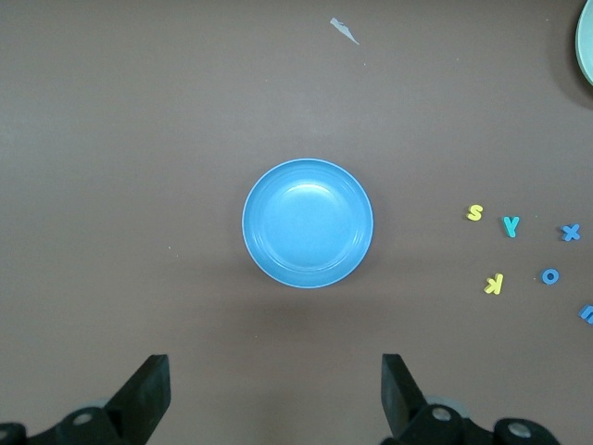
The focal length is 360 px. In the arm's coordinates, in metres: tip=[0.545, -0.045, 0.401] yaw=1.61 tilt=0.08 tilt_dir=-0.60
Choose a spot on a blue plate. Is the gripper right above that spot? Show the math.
Blue plate: pixel (308, 223)
Where the gripper would land: (304, 227)
Gap right in the picture ≈ 0.005 m
Gap up in the picture ≈ 0.006 m
Picture right, in the arm's axes = (cos(yaw), sin(yaw)) = (cos(1.61), sin(1.61)) = (-0.039, 0.999)
Picture up, in the arm's axes = (-sin(yaw), cos(yaw)) = (-0.999, -0.039)
Move = gap right × picture right + gap up × picture up = 0.005 × (-0.039, 0.999) + 0.006 × (-0.999, -0.039) = (-0.006, 0.005) m
New position = tip + move = (0.545, -0.045) + (-0.006, 0.005) = (0.539, -0.040) m
Length of the move = √((-0.006)² + 0.005²) = 0.008 m
Lined up (within 0.02 m)? 0.008 < 0.02, so yes
